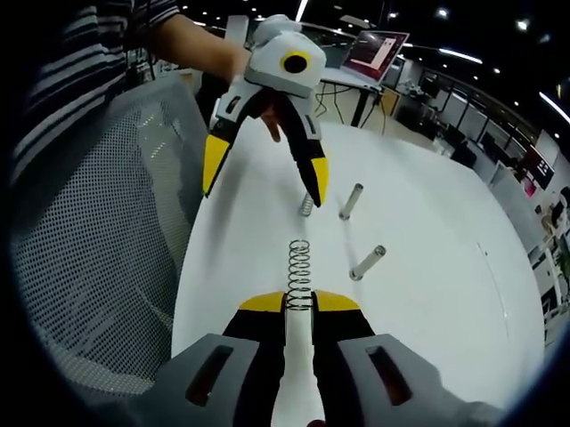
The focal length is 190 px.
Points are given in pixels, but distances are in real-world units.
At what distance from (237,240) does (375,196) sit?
9.56 inches

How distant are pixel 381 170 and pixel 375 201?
0.125 meters

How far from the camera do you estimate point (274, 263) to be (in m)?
0.199

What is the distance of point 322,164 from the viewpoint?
0.607 ft

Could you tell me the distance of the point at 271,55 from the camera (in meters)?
0.130

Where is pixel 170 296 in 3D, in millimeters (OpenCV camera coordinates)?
(-144, 101, 173)

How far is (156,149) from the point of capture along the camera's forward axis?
0.187 metres

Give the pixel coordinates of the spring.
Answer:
(300, 261)

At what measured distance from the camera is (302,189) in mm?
291

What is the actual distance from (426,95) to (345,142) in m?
4.967

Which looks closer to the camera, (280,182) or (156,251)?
(156,251)

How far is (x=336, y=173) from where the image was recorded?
0.338 metres

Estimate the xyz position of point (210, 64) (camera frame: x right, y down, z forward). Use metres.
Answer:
(-0.116, -0.210, 0.189)

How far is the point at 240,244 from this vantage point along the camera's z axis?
208 millimetres

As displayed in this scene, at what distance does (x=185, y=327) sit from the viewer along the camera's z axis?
0.432 feet

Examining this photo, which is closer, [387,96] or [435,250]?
[435,250]

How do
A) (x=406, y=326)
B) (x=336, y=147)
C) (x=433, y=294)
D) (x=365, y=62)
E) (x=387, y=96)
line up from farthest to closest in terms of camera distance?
(x=387, y=96) > (x=365, y=62) > (x=336, y=147) > (x=433, y=294) > (x=406, y=326)

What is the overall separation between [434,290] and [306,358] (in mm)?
199
